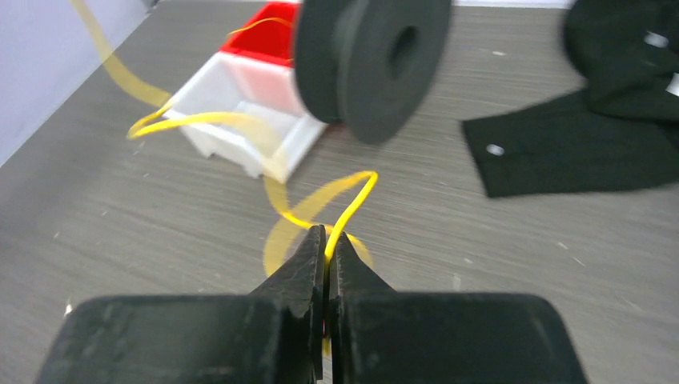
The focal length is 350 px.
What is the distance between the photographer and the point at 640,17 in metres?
0.39

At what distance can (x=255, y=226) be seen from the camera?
1.329 ft

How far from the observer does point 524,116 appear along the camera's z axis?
1.321 ft

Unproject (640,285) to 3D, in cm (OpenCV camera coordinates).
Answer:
(26.1, 7.6, 29.3)

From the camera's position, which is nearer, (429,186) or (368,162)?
(429,186)

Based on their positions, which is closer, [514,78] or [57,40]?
[514,78]

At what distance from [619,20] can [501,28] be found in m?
0.14

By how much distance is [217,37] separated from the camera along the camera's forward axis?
25.27 inches

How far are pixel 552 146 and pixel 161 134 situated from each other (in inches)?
20.77

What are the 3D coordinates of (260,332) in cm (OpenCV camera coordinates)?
(-0.8, 1.4, 3.5)

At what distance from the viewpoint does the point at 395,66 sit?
1.182 ft

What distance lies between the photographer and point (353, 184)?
1.336 ft

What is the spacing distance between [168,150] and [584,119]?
0.54 metres

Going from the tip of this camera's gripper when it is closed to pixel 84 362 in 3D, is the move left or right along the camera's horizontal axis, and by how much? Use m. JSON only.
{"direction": "left", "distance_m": 0.020}

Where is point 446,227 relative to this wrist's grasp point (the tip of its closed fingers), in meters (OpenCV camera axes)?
(0.117, 0.014, 0.207)

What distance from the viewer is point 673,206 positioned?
0.32 metres

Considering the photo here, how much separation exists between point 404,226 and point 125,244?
0.34 m

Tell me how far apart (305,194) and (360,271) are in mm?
321

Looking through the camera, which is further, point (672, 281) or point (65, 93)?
point (65, 93)

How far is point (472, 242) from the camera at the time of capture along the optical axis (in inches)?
13.48

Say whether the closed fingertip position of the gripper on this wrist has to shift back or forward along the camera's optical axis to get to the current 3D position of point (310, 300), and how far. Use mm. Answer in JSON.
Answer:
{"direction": "back", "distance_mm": 76}

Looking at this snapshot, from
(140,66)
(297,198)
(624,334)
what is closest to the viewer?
(624,334)

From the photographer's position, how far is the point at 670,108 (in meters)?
0.35

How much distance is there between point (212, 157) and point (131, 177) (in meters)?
0.12

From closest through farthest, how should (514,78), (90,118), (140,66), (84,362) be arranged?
(84,362) → (514,78) → (90,118) → (140,66)

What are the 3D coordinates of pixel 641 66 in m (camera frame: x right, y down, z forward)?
(0.330, -0.140, 0.369)

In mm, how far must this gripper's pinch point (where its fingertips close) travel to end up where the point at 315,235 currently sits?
17
